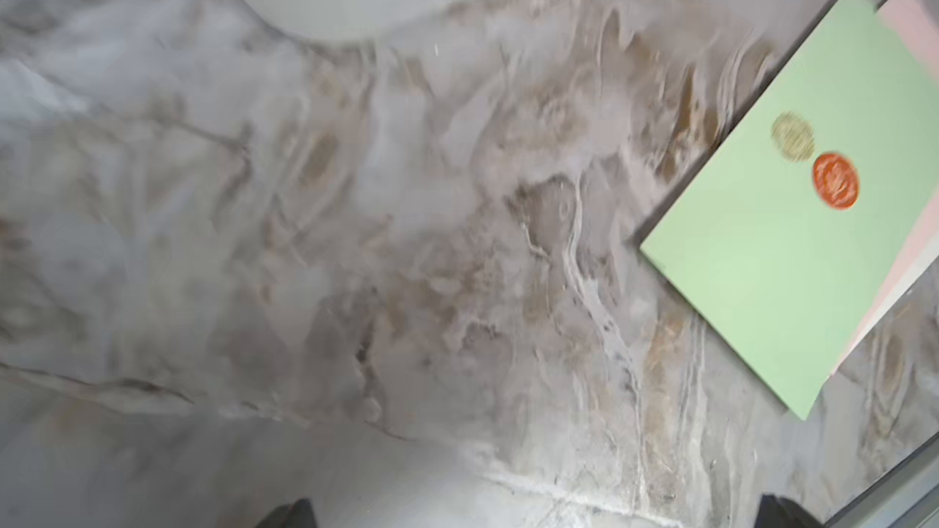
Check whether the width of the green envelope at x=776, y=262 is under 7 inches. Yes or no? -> Yes
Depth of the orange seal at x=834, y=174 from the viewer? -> 10.9 inches
